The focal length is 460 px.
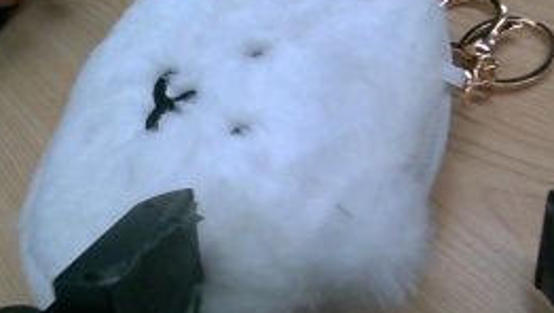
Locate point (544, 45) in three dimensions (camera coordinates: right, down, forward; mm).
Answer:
(84, -35, 137)

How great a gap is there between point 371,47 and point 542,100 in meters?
0.057

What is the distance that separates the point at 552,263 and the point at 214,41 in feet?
0.309

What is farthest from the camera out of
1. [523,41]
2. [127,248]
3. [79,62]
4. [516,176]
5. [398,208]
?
[79,62]

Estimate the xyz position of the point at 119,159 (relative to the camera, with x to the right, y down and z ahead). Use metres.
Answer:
(-0.034, 0.001, 0.105)

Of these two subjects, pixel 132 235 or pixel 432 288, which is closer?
pixel 132 235

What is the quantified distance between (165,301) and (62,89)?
172mm

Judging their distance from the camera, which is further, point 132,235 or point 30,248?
point 30,248

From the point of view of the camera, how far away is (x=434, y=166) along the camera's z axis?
11.3cm

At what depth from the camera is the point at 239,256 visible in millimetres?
86

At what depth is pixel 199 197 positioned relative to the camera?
9.2cm

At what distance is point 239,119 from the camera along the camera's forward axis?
99 mm

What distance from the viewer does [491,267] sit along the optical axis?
0.109m

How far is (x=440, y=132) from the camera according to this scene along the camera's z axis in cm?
11.4

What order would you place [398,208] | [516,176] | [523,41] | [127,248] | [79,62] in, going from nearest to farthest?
1. [127,248]
2. [398,208]
3. [516,176]
4. [523,41]
5. [79,62]

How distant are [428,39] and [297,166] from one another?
0.158 feet

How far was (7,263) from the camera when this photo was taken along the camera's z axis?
0.175m

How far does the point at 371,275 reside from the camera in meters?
0.093

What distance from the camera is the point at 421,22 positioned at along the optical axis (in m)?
0.116

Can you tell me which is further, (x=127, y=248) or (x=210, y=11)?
(x=210, y=11)

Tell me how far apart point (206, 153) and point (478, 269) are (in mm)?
73

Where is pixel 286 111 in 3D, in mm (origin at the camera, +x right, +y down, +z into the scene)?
(3, -10, 107)

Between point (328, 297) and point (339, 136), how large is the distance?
0.036 metres
